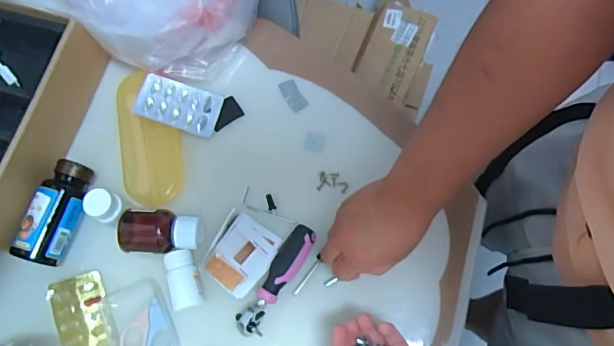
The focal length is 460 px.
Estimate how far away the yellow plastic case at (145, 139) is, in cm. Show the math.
Endpoints: (143, 70), (156, 207)
Real span ≈ 15.6 cm
Span in pixels = √((156 − 143)² + (207 − 70)²) = 138 px
Distance from the camera = focal length × real span ÷ span in pixels = 460 × 15.6 ÷ 138 = 52.0 cm
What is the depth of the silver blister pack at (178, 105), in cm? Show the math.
Endpoints: (138, 92), (218, 118)
Real span ≈ 9.9 cm
Span in pixels = √((218 − 138)² + (118 − 92)²) = 84 px
Distance from the camera = focal length × real span ÷ span in pixels = 460 × 9.9 ÷ 84 = 54.2 cm
